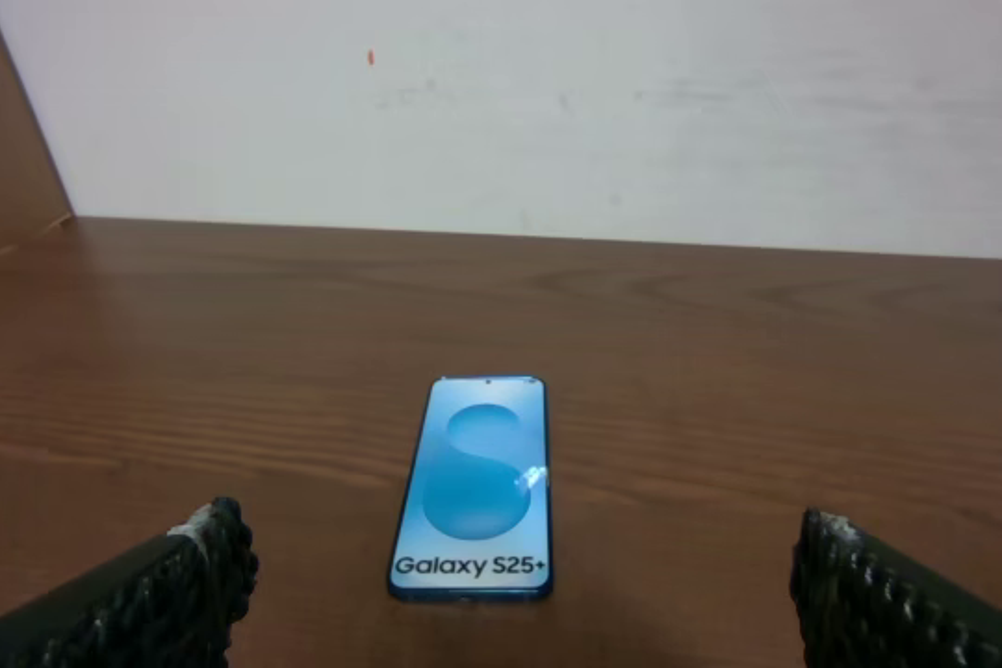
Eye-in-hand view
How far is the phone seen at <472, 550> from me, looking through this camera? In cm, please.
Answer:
28.1 cm
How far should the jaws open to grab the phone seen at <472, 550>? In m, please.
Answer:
0.073 m
